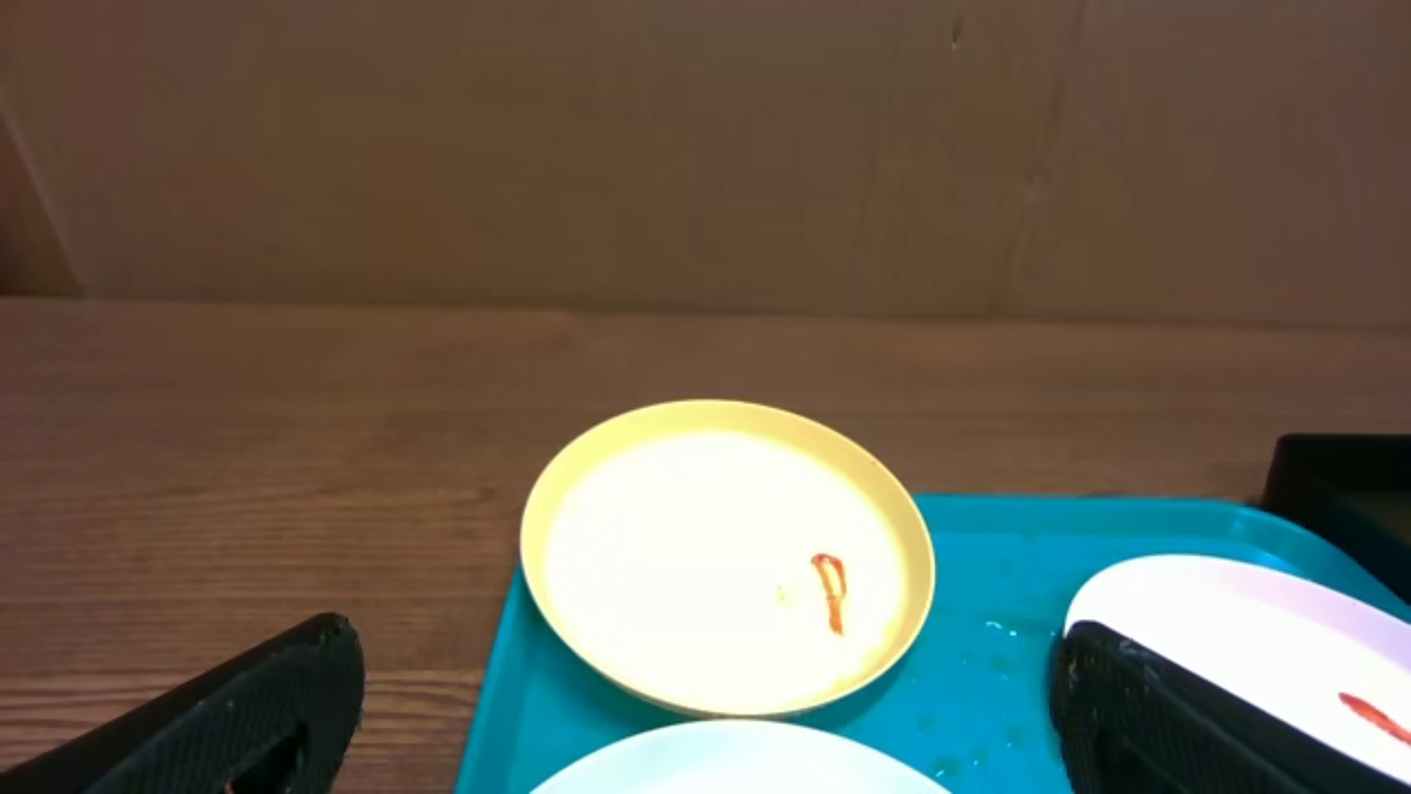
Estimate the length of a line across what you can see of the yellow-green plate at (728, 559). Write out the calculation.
Physical size: about 18.2 cm
Edge pixels: (521, 558), (933, 558)
Size in the image = 933 - 521 = 412 px
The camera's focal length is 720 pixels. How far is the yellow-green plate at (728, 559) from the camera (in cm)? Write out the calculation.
Depth = focal length * physical size / size in the image = 720 * 18.2 / 412 = 31.8 cm
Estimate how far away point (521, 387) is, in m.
0.491
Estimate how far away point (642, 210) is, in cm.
57.3
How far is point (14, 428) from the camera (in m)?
0.416
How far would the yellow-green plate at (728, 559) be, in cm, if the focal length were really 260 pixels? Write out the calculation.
Depth = focal length * physical size / size in the image = 260 * 18.2 / 412 = 11.5 cm
